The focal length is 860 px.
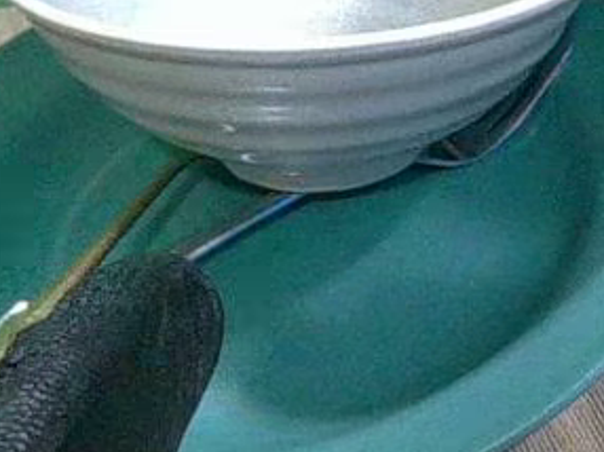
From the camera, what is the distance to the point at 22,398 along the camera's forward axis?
0.069m

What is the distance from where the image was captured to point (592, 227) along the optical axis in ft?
0.665

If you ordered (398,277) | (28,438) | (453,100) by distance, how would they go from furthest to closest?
(398,277) > (453,100) > (28,438)

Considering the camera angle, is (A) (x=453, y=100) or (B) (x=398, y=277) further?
(B) (x=398, y=277)

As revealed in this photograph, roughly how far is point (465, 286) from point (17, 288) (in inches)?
4.41

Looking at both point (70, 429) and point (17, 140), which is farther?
point (17, 140)

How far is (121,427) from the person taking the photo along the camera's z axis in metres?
0.076

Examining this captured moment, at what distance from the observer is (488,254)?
0.213 meters

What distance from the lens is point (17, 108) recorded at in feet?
0.872

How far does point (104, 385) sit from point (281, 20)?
0.673ft

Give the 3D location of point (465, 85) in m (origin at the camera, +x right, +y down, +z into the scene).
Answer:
(0.034, -0.029, 0.175)

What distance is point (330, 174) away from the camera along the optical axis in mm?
206

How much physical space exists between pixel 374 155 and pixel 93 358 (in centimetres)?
12.9

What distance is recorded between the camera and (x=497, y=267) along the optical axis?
0.210 meters

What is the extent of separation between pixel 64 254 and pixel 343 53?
11.4 centimetres

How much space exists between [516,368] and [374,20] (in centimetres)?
13.1

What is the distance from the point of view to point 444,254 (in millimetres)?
217

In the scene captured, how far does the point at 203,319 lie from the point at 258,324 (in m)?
0.116

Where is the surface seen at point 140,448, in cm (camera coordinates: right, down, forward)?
(-1.4, 2.0, 8.0)

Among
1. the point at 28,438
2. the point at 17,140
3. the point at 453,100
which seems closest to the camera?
the point at 28,438

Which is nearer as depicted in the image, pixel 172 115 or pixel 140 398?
pixel 140 398

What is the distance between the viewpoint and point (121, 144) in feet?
0.878

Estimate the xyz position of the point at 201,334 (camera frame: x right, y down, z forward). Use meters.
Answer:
(-0.011, 0.012, 0.098)
